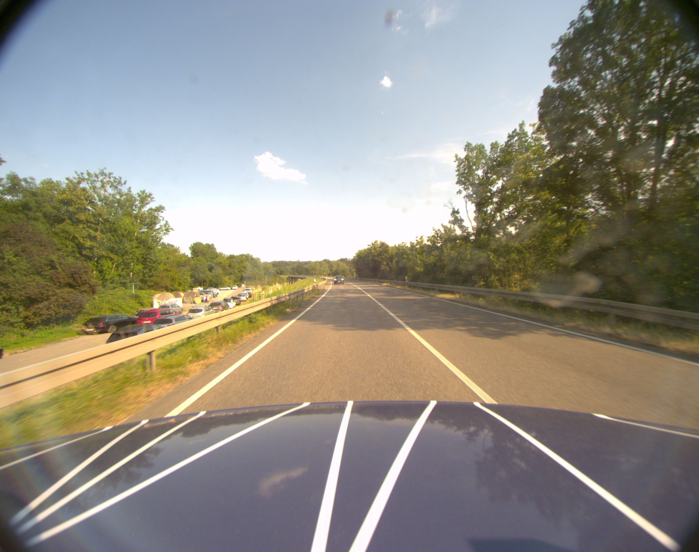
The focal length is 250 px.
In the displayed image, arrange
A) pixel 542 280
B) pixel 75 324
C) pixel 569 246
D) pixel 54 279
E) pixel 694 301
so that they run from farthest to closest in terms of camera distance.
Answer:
pixel 75 324 → pixel 54 279 → pixel 542 280 → pixel 569 246 → pixel 694 301

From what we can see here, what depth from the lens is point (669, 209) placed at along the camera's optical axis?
21.1 ft

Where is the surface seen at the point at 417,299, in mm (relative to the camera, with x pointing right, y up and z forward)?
(4252, -1312, 15631)

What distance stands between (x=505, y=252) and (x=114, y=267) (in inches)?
1901

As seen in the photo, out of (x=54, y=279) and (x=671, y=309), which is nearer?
(x=671, y=309)

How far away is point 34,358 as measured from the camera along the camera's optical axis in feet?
47.2

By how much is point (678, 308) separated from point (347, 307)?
34.0 ft

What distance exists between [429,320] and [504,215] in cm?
1411

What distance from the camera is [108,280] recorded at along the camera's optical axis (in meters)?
33.9

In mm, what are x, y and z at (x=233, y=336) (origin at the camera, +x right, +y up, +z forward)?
(-3104, -1535, 6491)

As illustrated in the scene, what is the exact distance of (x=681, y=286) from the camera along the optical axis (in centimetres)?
650

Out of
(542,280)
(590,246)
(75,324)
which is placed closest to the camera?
(590,246)

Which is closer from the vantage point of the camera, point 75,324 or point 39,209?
point 75,324

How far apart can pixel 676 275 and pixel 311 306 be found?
13.0 meters

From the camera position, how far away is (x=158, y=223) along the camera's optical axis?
4365cm

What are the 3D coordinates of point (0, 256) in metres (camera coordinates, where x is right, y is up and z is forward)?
(-25.39, 1.63, 17.80)

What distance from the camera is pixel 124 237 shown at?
35.4 meters

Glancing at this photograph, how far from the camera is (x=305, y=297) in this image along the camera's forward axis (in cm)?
1902

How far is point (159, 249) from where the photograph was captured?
43.6 meters

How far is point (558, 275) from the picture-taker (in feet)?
31.7

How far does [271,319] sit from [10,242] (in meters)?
26.5

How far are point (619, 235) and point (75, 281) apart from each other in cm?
3354
